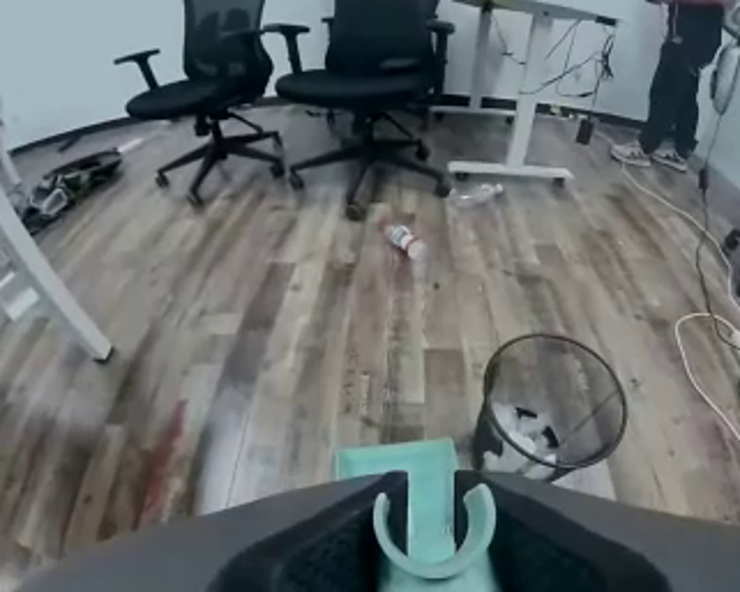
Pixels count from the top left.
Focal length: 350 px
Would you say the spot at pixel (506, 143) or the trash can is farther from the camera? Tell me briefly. The spot at pixel (506, 143) is the more distant one.
